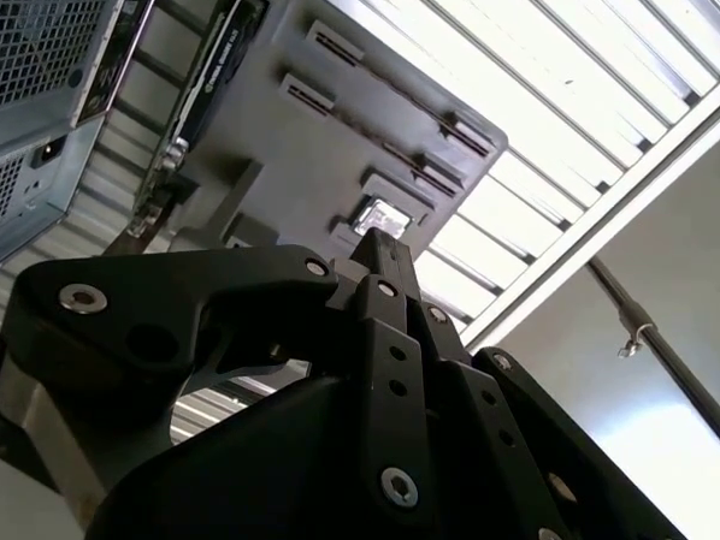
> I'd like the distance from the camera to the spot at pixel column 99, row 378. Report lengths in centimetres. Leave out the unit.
6.6
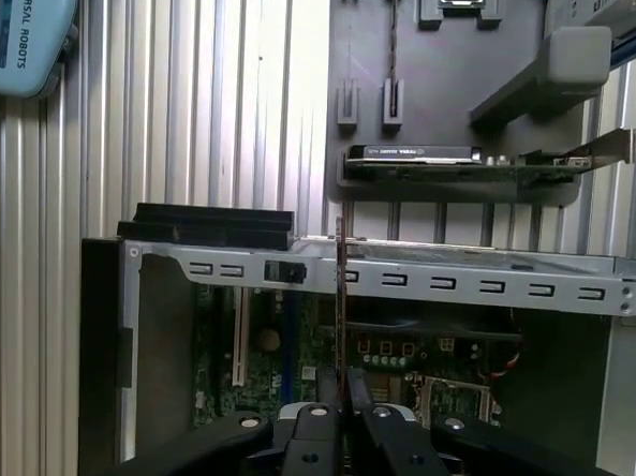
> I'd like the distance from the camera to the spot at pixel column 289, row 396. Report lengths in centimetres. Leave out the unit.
35.8
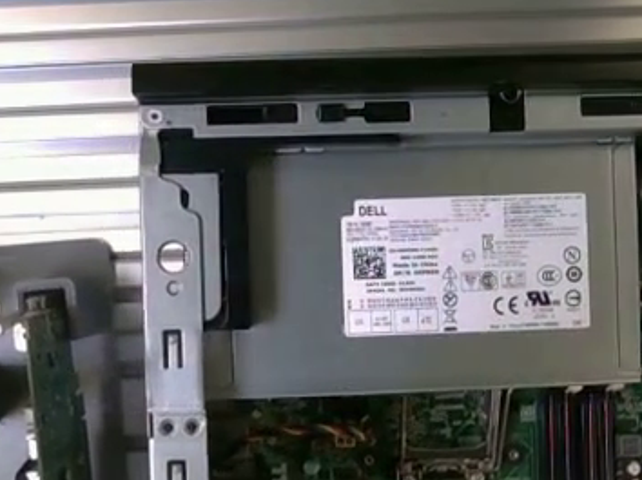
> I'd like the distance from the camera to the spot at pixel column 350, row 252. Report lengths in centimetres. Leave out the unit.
22.5
